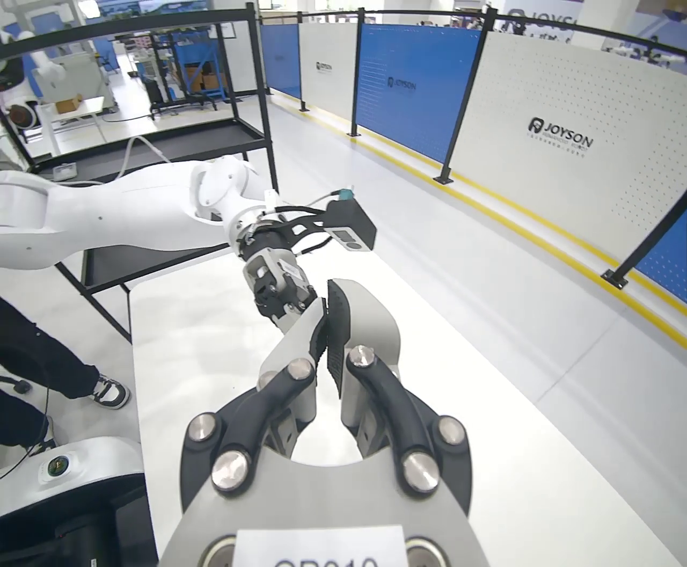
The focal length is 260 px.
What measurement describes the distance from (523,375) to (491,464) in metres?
0.87

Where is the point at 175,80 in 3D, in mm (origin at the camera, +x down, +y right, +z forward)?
(-2524, -1962, 3061)

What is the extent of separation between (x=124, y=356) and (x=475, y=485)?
4.356 feet

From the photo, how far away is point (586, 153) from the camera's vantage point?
1246 mm

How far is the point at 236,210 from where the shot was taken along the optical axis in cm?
31.5

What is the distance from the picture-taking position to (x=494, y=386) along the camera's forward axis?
445mm

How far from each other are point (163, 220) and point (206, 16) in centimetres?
64.0

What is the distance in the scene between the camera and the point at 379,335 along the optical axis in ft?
0.32

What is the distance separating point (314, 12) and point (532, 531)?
145.45 inches

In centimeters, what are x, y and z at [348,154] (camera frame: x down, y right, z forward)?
(-121.1, 13.6, 243.6)

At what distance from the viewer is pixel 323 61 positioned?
2.55 meters

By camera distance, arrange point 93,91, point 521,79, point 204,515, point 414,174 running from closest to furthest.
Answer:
point 204,515 < point 521,79 < point 414,174 < point 93,91

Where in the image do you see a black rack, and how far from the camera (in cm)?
(176, 144), 90.1 cm

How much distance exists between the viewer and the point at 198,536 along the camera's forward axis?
0.05 meters

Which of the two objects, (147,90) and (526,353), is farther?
(147,90)

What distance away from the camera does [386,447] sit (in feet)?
0.23

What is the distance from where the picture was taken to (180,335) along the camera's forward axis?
52.4 cm
